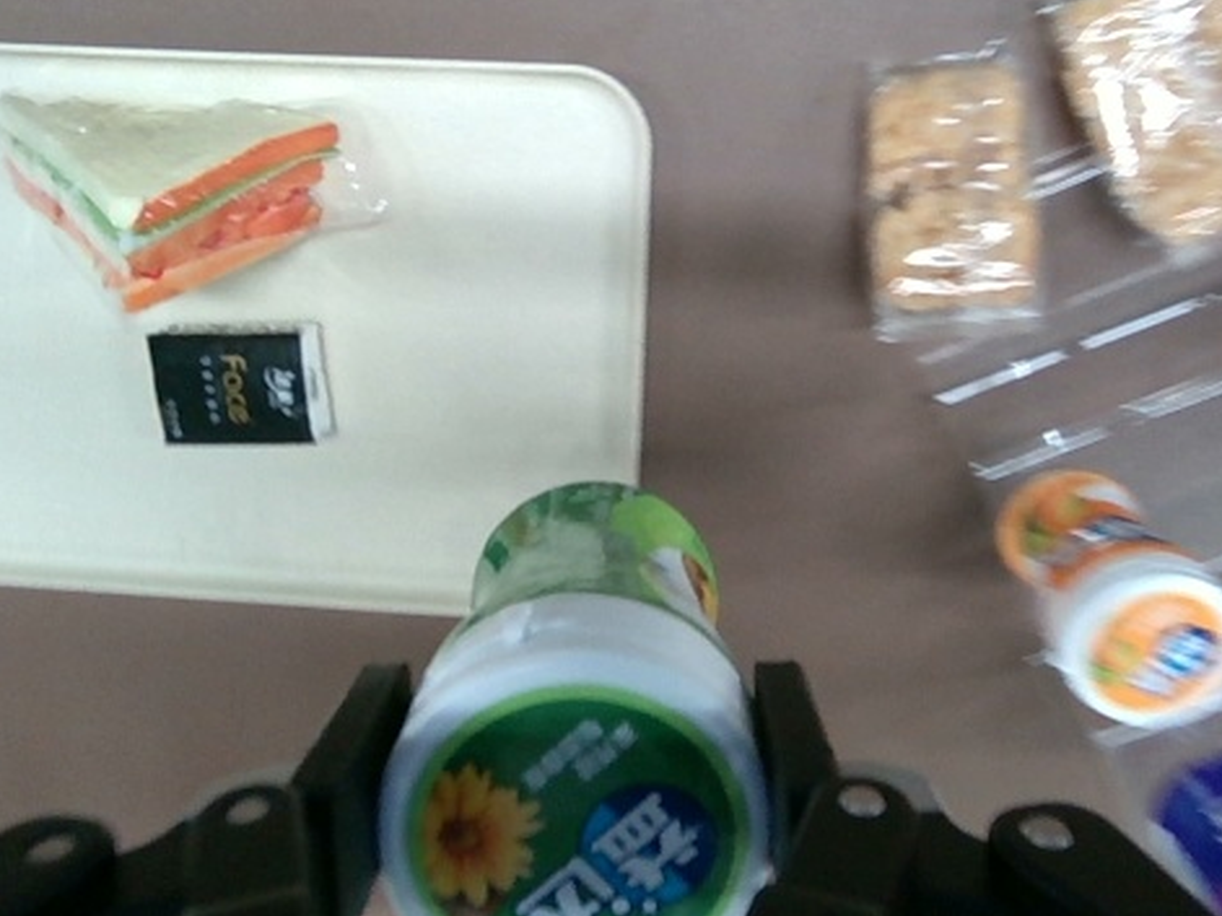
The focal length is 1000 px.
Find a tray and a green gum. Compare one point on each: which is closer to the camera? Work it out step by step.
Tray: pixel (515, 330), depth ≈ 46.8 cm
Green gum: pixel (577, 764), depth ≈ 13.1 cm
Depths: 13.1 < 46.8
Answer: green gum
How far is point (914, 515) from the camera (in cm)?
48.5
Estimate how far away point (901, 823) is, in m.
0.10
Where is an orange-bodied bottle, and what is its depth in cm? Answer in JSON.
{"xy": [1129, 600], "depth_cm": 30.3}
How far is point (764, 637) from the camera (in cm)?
50.9
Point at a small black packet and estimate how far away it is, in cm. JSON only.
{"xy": [239, 385], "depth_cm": 44.9}
